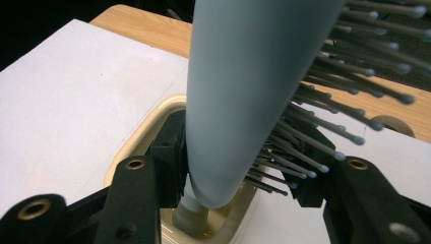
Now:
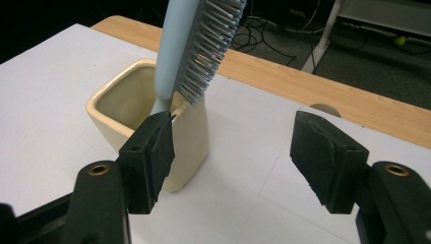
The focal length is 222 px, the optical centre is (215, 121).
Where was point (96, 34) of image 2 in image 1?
[98, 31]
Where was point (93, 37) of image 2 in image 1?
[95, 36]
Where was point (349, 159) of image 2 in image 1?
on the gripper
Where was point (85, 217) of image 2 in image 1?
on the gripper
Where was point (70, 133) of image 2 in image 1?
[82, 170]
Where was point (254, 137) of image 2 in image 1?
hidden
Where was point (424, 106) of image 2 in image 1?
out of view
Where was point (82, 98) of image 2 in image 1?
[92, 120]
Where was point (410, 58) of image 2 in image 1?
out of view
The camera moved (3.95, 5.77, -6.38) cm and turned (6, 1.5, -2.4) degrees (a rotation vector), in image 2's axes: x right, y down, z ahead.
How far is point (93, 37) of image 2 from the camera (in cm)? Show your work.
Same point in image 1: (95, 36)
Lens distortion: small
Corrected for the turn = (95, 36) rotated by (-6, -1.5, 2.4) degrees = (95, 56)
Shift in y = 56 - 37 = 19 px
Pixels from centre = 56 - 121 = -65 px
Depth = (focal length * move down - pixels from centre * move ahead) / shift = (222 * 5.77 - (-65) * (-6.38)) / 19 = (1280.94 - 414.7) / 19 = 866.24 / 19 = 45.6 cm
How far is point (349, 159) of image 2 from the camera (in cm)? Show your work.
Same point in image 1: it moves with the camera, so can't triangulate
Depth: about 7.0 cm
